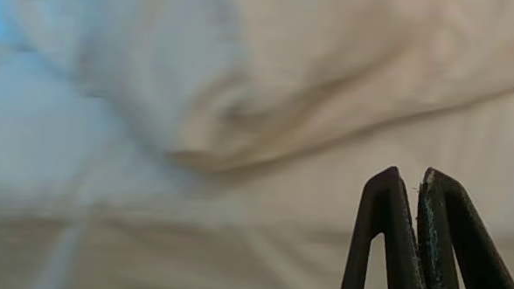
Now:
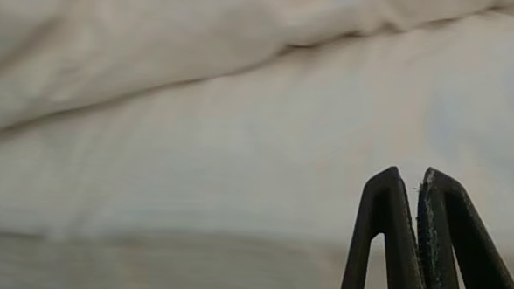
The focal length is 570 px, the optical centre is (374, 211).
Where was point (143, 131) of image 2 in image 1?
[506, 135]
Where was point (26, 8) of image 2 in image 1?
[410, 10]
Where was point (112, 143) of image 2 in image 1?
[478, 147]
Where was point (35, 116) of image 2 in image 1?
[396, 118]
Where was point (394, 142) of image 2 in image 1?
out of view
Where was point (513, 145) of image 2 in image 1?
out of view
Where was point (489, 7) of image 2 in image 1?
out of view
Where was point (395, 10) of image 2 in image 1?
out of view
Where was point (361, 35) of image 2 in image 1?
out of view
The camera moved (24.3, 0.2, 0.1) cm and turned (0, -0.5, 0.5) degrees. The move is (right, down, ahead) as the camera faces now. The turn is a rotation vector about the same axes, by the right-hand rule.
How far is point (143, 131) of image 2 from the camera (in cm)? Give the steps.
Match in image 1: (506, 135)
Lens distortion: small
Corrected for the turn = (506, 135) rotated by (0, 0.5, -0.5) degrees = (511, 134)
Disparity in x = 511 - 143 = 368 px
Pixels from centre = 511 - 374 = 137 px
Depth = (focal length * move right - pixels from centre * move ahead) / disparity = (570 * 24.3 - 137 * 0.1) / 368 = (13851 - 13.7) / 368 = 13837.3 / 368 = 37.6 cm
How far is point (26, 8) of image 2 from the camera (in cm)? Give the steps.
Match in image 1: (410, 10)
Lens distortion: small
Corrected for the turn = (410, 10) rotated by (0, 0.5, -0.5) degrees = (413, 10)
Disparity in x = 413 - 26 = 387 px
Pixels from centre = 413 - 374 = 39 px
Depth = (focal length * move right - pixels from centre * move ahead) / disparity = (570 * 24.3 - 39 * 0.1) / 387 = (13851 - 3.9) / 387 = 13847.1 / 387 = 35.8 cm
